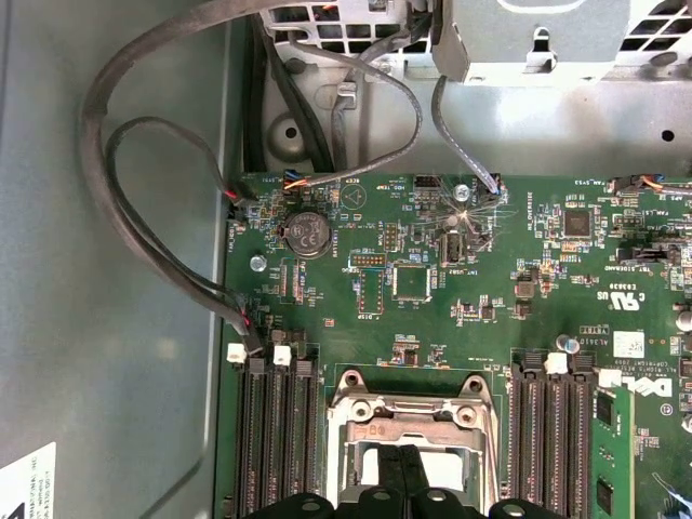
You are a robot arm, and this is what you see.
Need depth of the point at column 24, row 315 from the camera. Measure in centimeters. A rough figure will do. Close to 9 cm.
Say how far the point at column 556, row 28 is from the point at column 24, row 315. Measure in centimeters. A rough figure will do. Best guess: 15 cm.
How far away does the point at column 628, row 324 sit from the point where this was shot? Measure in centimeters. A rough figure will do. 19 cm or so.
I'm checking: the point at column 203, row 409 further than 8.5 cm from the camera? Yep
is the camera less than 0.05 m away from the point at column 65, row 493 Nope
